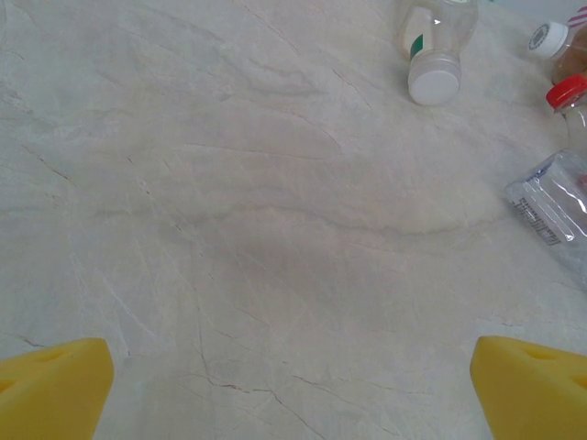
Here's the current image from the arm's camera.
<question>Does the gripper move away from the white-capped bottle at (433, 46) when it travels right?</question>
<answer>No</answer>
<question>In the photo, is the white-capped bottle at (433, 46) right or left of the red cap at (567, 92)?</question>
<answer>Left</answer>
<question>Which way across the photo must the crinkled bottle at (550, 197) be dragged so that it reaches the white-capped bottle at (433, 46)? Answer right or left.</question>
<answer>Left</answer>
<question>Would a 41 cm forward shift leave the gripper's fingertips beyond the red cap at (567, 92)?</question>
<answer>Yes</answer>
<question>Should the gripper move down or up in the image if it needs to back off from the red cap at (567, 92)?</question>
<answer>Down</answer>
<question>The direction from the crinkled bottle at (550, 197) to the white-capped bottle at (433, 46) in the image: down or up?</question>
<answer>Up</answer>
<question>Would the fingertips go beyond being level with the crinkled bottle at (550, 197) if the gripper moved 30 cm the way it points?</question>
<answer>Yes</answer>
